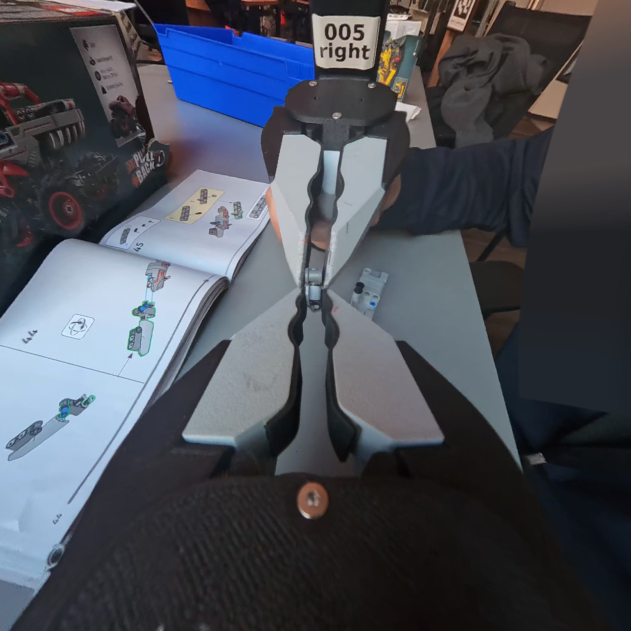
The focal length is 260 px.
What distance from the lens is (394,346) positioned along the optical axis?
9.2 cm

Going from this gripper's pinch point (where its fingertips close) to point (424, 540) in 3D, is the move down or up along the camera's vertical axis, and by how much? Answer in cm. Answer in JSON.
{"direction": "down", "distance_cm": 5.3}

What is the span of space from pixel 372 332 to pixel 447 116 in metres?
1.173

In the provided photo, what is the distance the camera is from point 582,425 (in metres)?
0.216

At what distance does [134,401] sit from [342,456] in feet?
0.421

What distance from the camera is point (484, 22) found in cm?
395.8

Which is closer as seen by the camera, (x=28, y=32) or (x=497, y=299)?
(x=28, y=32)

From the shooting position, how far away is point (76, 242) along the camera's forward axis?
210 millimetres

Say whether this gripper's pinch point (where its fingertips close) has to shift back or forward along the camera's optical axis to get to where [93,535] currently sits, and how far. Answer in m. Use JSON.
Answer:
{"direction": "back", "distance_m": 0.104}

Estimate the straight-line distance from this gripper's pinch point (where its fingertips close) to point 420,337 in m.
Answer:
0.124

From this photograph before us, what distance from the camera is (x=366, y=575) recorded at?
41mm

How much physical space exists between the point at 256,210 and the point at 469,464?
32.2cm

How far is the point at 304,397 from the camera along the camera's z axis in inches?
7.16

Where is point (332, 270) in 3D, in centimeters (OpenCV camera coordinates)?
(0.9, -2.2, 13.1)

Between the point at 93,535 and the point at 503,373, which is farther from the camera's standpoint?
the point at 503,373

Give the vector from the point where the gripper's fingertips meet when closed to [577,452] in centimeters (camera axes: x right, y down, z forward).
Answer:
(21.2, 12.5, 6.2)

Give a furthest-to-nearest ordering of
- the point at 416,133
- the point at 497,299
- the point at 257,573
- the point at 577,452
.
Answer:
the point at 416,133 > the point at 497,299 > the point at 577,452 > the point at 257,573

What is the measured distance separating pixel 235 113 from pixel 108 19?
317 mm

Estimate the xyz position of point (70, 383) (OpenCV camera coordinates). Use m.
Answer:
(-0.149, 0.041, 0.161)

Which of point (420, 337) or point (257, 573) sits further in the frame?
point (420, 337)

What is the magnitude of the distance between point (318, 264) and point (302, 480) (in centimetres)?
24.4

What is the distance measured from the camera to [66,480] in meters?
0.133

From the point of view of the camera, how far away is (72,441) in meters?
0.144

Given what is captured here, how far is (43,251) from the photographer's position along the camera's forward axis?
202 millimetres

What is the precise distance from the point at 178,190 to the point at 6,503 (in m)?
0.315

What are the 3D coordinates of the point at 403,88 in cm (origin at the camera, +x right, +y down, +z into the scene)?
(23.8, -61.5, 71.6)

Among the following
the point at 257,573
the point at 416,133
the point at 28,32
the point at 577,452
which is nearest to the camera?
the point at 257,573
